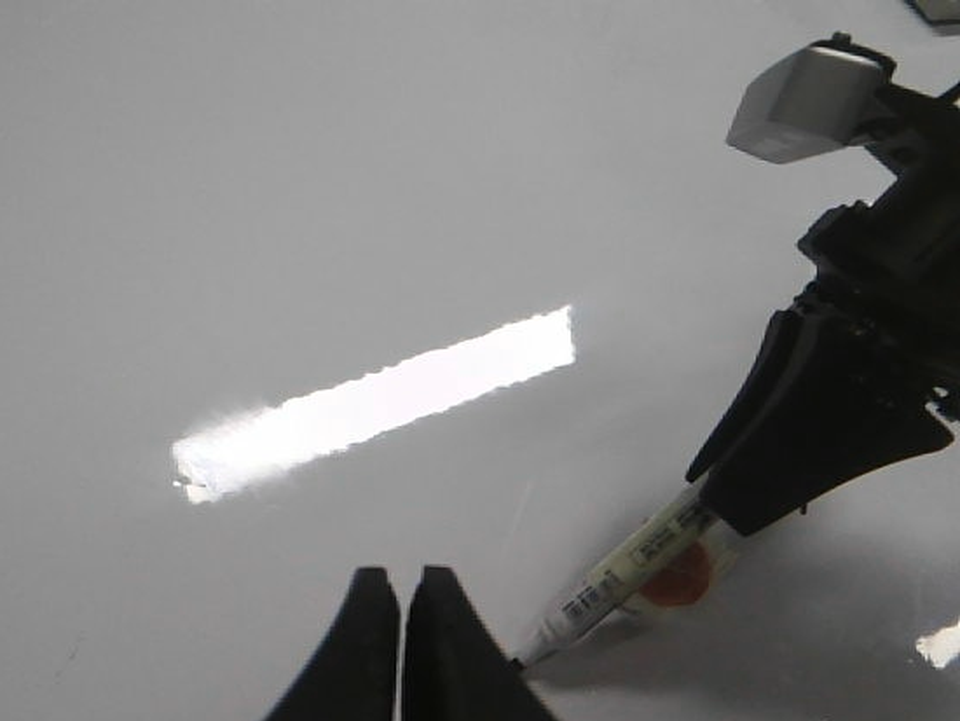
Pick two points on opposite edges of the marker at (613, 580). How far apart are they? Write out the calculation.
Physical size ≈ 1.4 cm
Edges: (599, 563), (627, 596)
Size in pixels = √((627 − 599)² + (596 − 563)²) = 43 px
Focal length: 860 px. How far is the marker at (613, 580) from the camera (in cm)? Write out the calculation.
Distance from the camera = focal length × physical size / size in pixels = 860 × 1.4 / 43 = 28.0 cm
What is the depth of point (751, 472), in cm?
27.6
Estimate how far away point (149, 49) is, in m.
0.48
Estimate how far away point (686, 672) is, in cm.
32.6
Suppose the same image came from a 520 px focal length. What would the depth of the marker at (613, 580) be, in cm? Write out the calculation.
Distance from the camera = focal length × physical size / size in pixels = 520 × 1.4 / 43 = 16.9 cm
